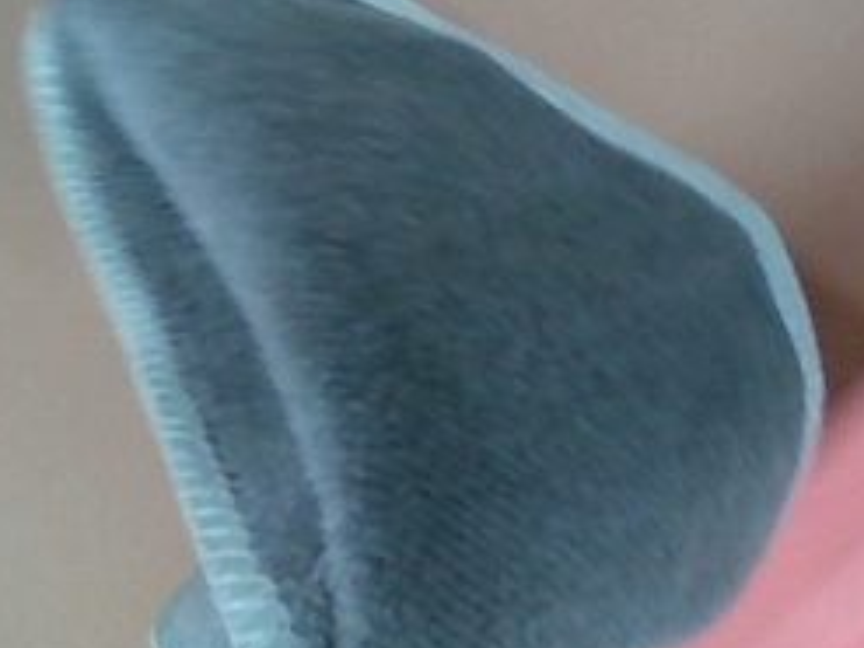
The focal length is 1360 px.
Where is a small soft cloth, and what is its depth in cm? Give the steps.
Pixel: (466, 348)
Opposite edges: (33, 67), (665, 646)
Size in the image = √((665 − 33)² + (646 − 67)²) = 857 px
True size ≈ 10.5 cm
Depth = focal length × true size ÷ size in the image = 1360 × 10.5 ÷ 857 = 16.7 cm
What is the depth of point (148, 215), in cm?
16.3
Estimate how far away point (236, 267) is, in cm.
15.6
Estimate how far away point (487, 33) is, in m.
0.402
